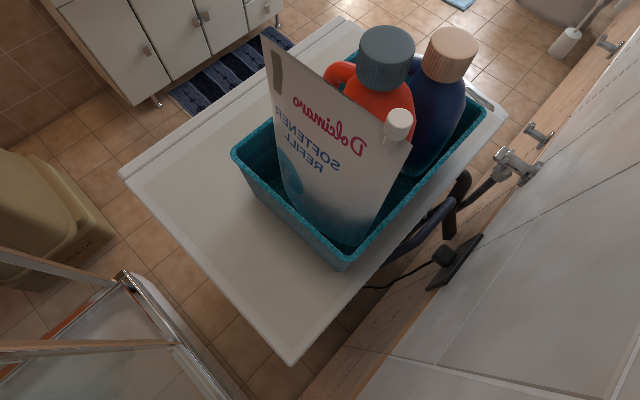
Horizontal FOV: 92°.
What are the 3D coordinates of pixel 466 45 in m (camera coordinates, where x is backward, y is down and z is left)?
(-0.356, -0.176, -0.167)

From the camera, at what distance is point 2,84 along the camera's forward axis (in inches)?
53.21

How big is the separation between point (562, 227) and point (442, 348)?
0.168 meters

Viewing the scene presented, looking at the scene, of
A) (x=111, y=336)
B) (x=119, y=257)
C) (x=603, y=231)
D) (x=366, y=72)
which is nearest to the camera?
(x=603, y=231)

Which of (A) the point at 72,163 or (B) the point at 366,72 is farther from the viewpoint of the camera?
(A) the point at 72,163

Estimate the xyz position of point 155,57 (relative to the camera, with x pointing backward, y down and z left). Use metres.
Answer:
(-1.442, -0.658, 0.760)

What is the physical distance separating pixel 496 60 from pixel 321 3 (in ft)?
3.758

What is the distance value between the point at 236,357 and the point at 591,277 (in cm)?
123.5

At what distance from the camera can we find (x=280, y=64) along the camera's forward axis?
29.8 cm

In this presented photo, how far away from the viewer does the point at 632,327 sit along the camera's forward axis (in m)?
0.147

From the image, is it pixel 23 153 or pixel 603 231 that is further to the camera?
pixel 23 153

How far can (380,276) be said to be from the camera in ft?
4.358

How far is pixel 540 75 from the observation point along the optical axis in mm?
1820

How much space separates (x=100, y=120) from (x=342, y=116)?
5.895ft

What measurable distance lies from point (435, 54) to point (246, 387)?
1.239m

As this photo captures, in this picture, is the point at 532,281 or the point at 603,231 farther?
the point at 532,281

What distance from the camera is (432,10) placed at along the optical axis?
202.8cm

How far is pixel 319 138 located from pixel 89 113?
1823 millimetres

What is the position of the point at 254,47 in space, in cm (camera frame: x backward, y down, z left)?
(-184.7, -90.2, 38.7)

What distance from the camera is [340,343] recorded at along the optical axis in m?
1.220

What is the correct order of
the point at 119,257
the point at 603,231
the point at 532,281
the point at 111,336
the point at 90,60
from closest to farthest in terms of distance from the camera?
the point at 603,231
the point at 532,281
the point at 111,336
the point at 119,257
the point at 90,60

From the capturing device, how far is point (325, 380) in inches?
35.11

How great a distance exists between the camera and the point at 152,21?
1.328 meters
